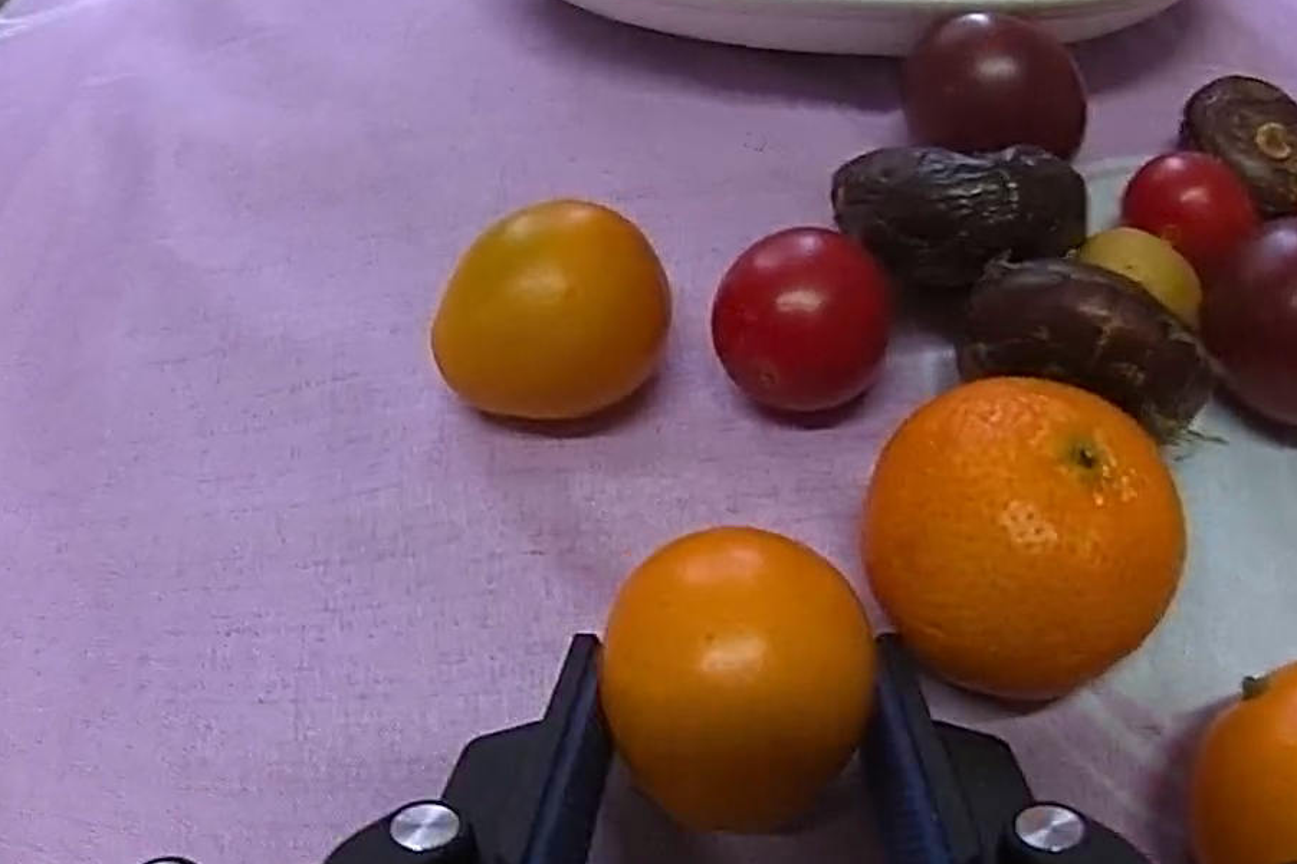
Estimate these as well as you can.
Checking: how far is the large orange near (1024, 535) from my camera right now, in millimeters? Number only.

101

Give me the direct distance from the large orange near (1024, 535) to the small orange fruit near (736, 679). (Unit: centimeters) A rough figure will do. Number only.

4

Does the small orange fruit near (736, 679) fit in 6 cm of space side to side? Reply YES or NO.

YES

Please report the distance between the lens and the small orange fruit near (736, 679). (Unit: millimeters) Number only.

97

